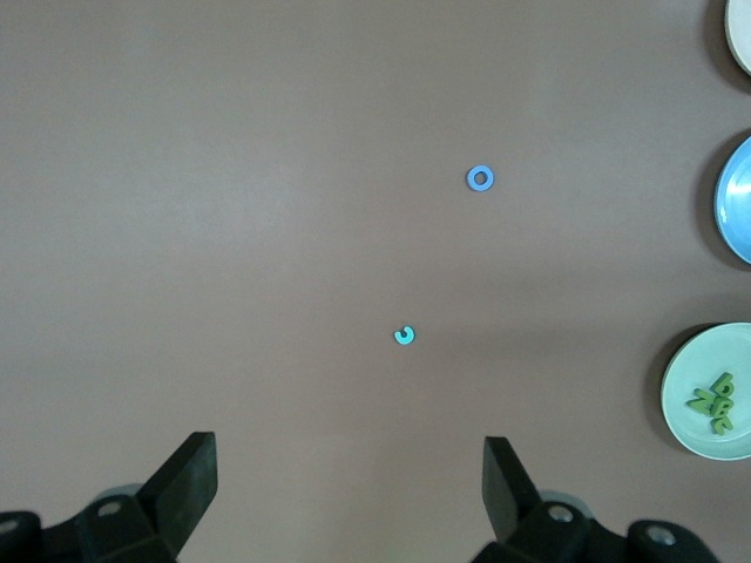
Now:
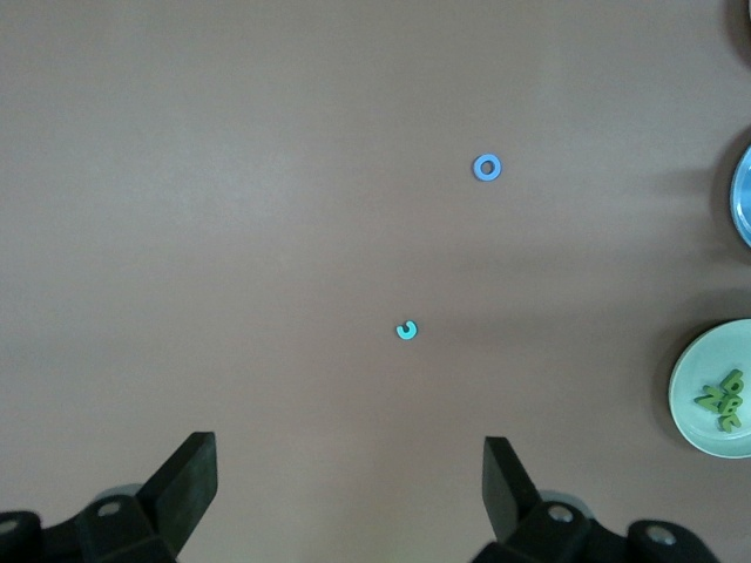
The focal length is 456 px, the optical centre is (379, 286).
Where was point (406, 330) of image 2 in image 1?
[404, 335]
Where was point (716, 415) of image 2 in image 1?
[708, 418]
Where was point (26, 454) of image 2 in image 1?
[33, 459]
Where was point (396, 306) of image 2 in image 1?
[394, 312]
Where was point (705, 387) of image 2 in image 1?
[697, 390]
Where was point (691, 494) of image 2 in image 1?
[687, 497]
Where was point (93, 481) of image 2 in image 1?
[98, 485]
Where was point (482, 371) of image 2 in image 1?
[479, 375]
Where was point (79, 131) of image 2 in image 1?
[91, 146]
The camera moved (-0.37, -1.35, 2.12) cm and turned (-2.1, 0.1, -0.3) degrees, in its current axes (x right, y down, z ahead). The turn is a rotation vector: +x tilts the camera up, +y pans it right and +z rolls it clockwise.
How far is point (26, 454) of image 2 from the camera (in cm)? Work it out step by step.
Match in image 1: (33, 459)
Lens distortion: small
Corrected for the turn = (33, 459) rotated by (2.1, -0.1, 0.3) degrees = (35, 439)
Parallax in y = 439 - 454 = -15 px
Pixels from centre = 439 - 286 = 153 px
Depth = (focal length * move down - pixels from centre * move ahead) / parallax = (456 * (-1.35) - 153 * 2.12) / (-15) = (-615.6 - 324.36) / (-15) = -939.96 / (-15) = 62.7 cm
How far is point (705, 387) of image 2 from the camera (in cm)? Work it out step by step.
Match in image 1: (697, 390)
Lens distortion: small
Corrected for the turn = (697, 390) rotated by (2.1, -0.1, 0.3) degrees = (693, 374)
Parallax in y = 374 - 387 = -13 px
Pixels from centre = 374 - 286 = 88 px
Depth = (focal length * move down - pixels from centre * move ahead) / parallax = (456 * (-1.35) - 88 * 2.12) / (-13) = (-615.6 - 186.56) / (-13) = -802.16 / (-13) = 61.7 cm
